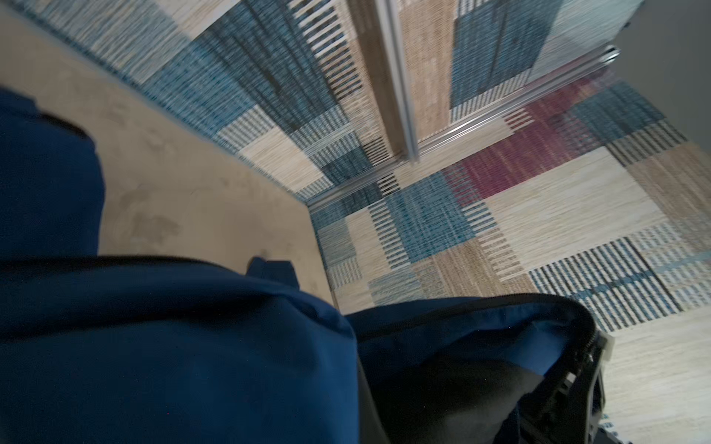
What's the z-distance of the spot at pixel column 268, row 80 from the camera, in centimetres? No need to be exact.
46 centimetres or so.
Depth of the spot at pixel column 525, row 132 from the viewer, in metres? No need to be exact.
Somewhere near 0.71 metres.
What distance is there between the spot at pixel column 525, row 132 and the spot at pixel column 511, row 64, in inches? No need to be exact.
About 8 inches apart.
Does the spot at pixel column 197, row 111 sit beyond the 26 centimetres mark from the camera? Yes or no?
yes
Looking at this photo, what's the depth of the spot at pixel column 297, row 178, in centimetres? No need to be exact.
75 centimetres.
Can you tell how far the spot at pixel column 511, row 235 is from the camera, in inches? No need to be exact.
The spot at pixel column 511, row 235 sits about 26 inches away.
